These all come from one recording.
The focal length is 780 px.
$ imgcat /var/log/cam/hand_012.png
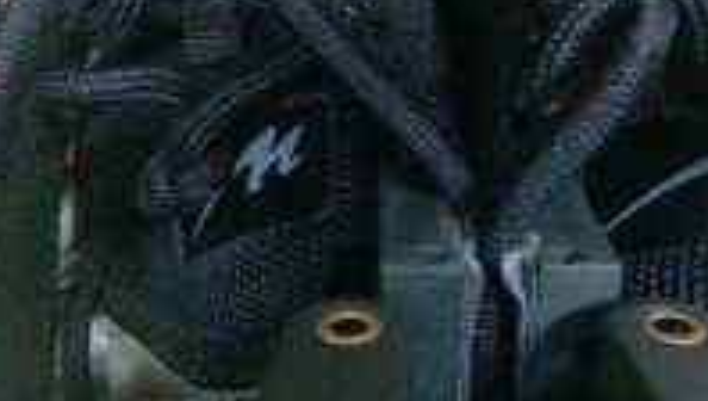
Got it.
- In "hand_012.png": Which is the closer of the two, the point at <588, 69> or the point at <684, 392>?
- the point at <684, 392>
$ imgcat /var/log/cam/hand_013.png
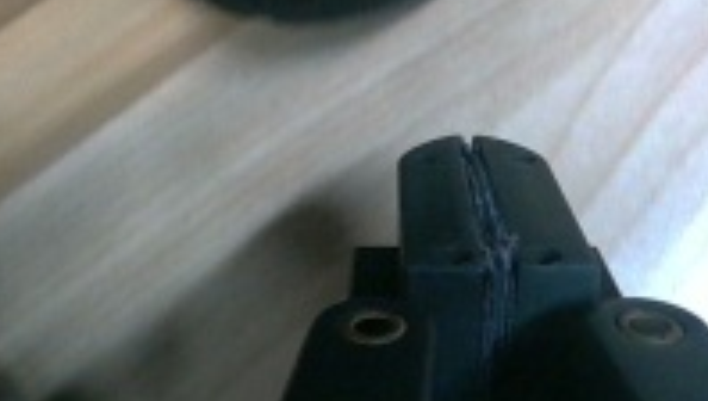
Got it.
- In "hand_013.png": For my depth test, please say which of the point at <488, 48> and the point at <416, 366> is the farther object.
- the point at <488, 48>
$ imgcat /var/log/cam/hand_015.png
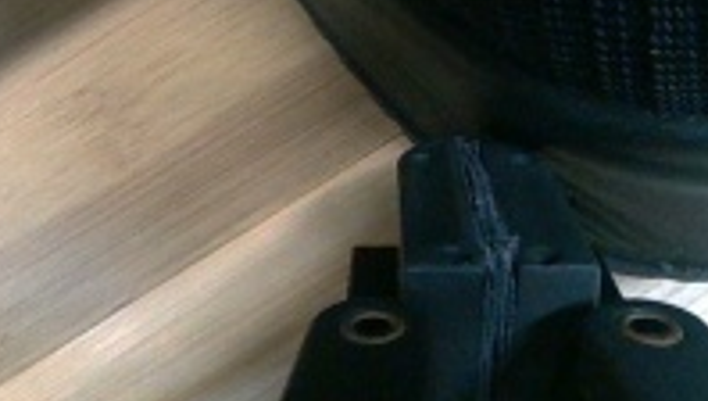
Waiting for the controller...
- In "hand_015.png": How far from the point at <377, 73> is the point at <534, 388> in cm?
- approximately 4.8 cm
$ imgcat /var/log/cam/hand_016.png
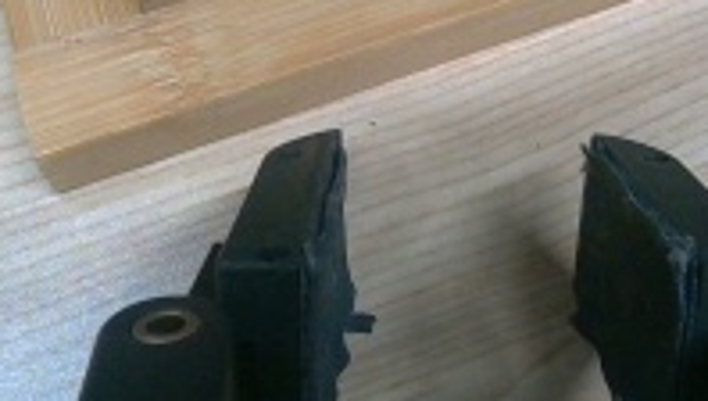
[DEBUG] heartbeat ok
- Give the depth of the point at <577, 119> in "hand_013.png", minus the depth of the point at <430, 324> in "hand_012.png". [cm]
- 5.3 cm
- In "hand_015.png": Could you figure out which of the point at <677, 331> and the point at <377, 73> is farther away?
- the point at <377, 73>
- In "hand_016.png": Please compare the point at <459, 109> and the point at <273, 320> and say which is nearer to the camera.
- the point at <273, 320>
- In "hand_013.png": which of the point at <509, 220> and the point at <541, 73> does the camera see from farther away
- the point at <541, 73>
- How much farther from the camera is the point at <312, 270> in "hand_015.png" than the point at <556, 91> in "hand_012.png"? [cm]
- 4.0 cm
